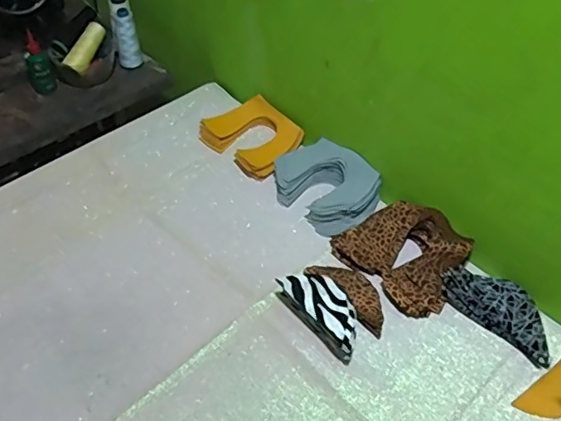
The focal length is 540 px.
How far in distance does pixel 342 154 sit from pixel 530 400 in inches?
16.37

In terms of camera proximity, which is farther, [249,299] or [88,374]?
[249,299]

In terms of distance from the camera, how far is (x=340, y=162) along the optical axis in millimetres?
847

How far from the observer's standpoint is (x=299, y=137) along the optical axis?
2.932 feet

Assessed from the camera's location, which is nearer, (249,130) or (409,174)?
(409,174)

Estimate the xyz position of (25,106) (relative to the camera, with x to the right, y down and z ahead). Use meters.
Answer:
(-0.474, -0.193, 0.975)

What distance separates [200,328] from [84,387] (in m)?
0.154

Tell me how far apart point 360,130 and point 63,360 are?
0.511 metres

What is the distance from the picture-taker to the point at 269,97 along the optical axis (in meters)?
0.948

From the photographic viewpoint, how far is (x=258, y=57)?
92.2 cm

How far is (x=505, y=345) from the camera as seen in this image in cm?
69.8

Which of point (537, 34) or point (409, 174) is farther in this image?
point (409, 174)

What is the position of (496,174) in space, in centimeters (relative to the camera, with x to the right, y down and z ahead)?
(25.9, -4.3, 67.4)

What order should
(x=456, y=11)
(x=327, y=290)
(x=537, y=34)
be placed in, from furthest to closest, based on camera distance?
1. (x=327, y=290)
2. (x=456, y=11)
3. (x=537, y=34)

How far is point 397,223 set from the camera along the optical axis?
779 millimetres

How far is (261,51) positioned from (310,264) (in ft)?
1.241

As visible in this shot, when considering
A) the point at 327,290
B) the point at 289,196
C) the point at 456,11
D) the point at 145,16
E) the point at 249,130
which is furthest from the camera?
the point at 145,16

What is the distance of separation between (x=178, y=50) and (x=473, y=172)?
62.7cm

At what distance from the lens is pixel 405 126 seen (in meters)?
0.741

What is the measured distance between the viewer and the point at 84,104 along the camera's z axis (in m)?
0.988

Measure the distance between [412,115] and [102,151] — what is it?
1.625 ft

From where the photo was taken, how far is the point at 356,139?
0.819 meters

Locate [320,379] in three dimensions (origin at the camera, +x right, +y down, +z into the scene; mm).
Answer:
(46, 200, 644)
